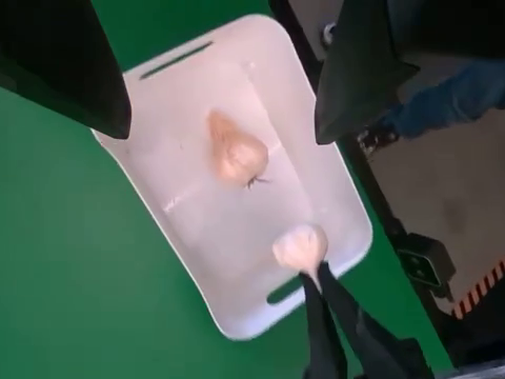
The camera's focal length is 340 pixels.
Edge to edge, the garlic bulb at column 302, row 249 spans twenty-eight millimetres.
